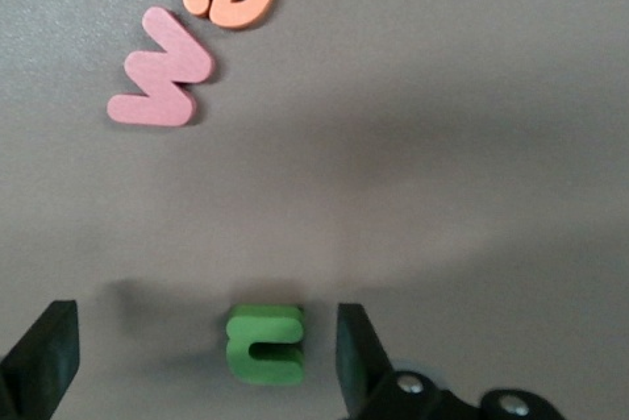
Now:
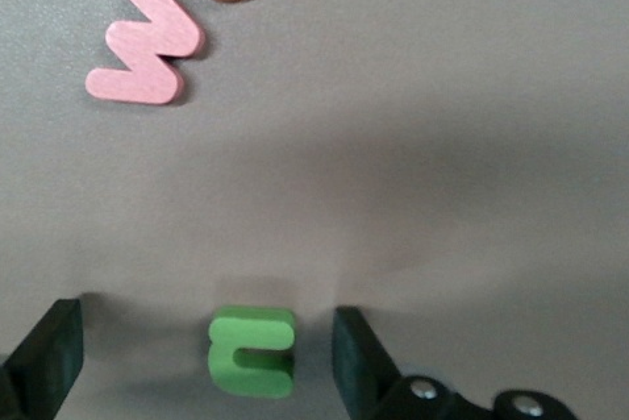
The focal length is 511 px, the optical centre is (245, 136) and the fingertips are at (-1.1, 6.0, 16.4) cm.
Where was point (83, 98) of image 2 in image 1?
[103, 120]
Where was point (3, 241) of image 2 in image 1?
[32, 252]
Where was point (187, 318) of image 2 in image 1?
[205, 315]
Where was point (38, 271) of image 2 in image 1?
[66, 279]
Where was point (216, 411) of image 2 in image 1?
[234, 398]
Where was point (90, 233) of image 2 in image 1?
[113, 243]
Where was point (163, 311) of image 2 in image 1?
[183, 309]
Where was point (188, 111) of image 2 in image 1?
[202, 130]
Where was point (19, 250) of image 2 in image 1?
[47, 261]
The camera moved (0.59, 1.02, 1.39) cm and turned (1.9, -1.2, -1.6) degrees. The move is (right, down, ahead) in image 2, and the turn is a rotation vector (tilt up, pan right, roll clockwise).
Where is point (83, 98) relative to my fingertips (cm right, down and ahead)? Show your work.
In image 1: (103, 120)
Lens distortion: small
Without the rotation = (103, 120) rotated by (-1.9, 1.2, 1.6) degrees = (115, 133)
Disparity in y = 133 − 98 = 35 px
Pixels from centre = 133 − 136 = -3 px
Depth = (focal length × move down − pixels from centre × move ahead) ÷ disparity = (511 × 1.02 − (-3) × 1.39) ÷ 35 = (521.22 − (-4.17)) ÷ 35 = 525.39 ÷ 35 = 15.0 cm
Right of the camera = (x − centre x) × depth ÷ focal length = (83 − 245) × 15.0 ÷ 511 = -4.8 cm
Down from the camera = (y − centre y) × depth ÷ focal length = (98 − 136) × 15.0 ÷ 511 = -1.1 cm
From the fingertips = (right, down, depth) − fingertips = (-4.8, -1.1, 15.0) − (-1.1, 6.0, 16.4) = (-3.7, -7.1, -1.4) cm
Would the fingertips close on that exact spot? no
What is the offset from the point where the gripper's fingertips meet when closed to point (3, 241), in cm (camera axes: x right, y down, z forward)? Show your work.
In image 1: (32, 252)
Lens distortion: small
Without the rotation = (32, 252) rotated by (-1.9, 1.2, 1.6) degrees = (39, 263)
Disparity in x = 39 − 3 = 36 px
Pixels from centre = 39 − 245 = -206 px
Depth = (focal length × move right − pixels from centre × move ahead) ÷ disparity = (511 × 0.59 − (-206) × 1.39) ÷ 36 = (301.49 − (-286.34)) ÷ 36 = 587.83 ÷ 36 = 16.3 cm
Right of the camera = (x − centre x) × depth ÷ focal length = (3 − 245) × 16.3 ÷ 511 = -7.7 cm
Down from the camera = (y − centre y) × depth ÷ focal length = (241 − 136) × 16.3 ÷ 511 = 3.3 cm
From the fingertips = (right, down, depth) − fingertips = (-7.7, 3.3, 16.3) − (-1.1, 6.0, 16.4) = (-6.6, -2.7, -0.1) cm
Would the fingertips close on that exact spot? no
